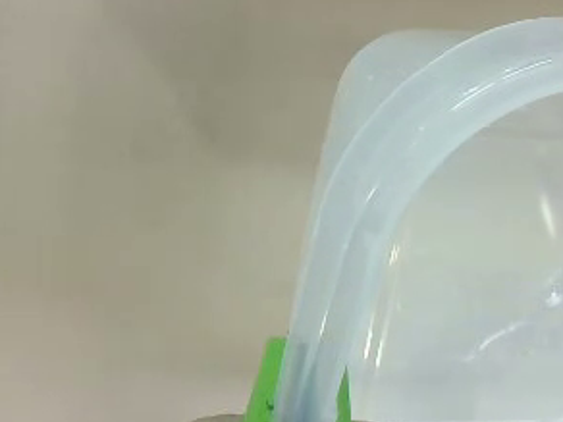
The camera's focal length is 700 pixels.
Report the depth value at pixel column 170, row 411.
About 36.5 cm.
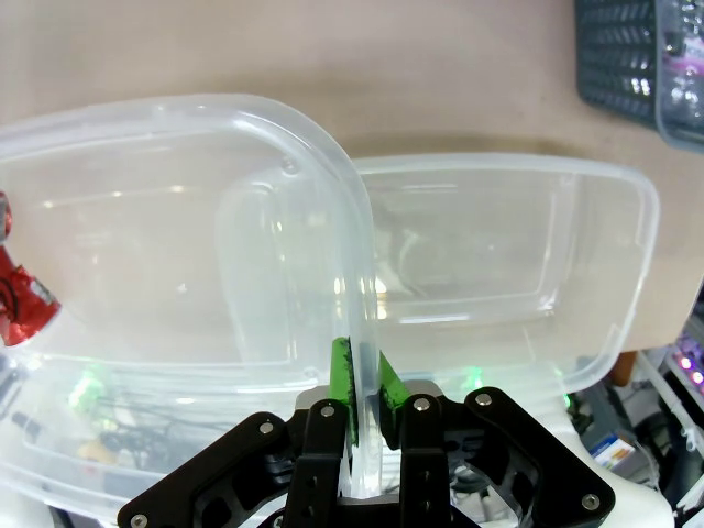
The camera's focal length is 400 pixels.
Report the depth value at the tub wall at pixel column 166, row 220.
About 30.5 cm.
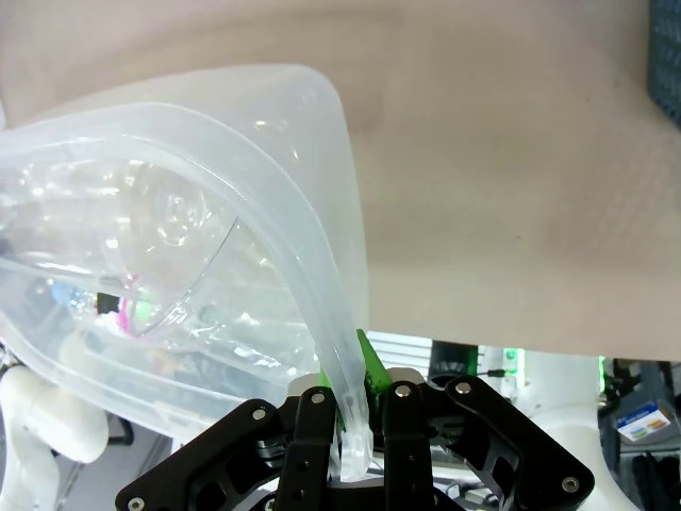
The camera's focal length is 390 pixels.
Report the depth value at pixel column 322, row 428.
About 9.4 cm.
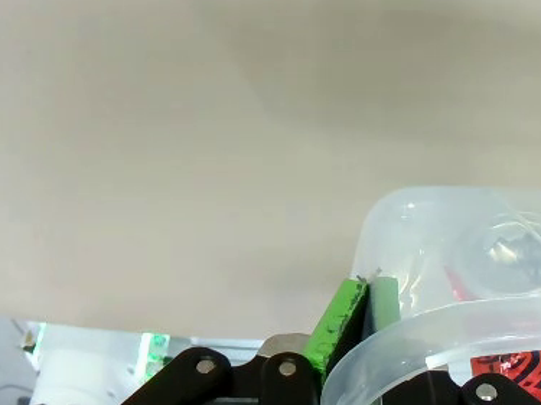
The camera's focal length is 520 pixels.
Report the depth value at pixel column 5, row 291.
About 44.0 cm.
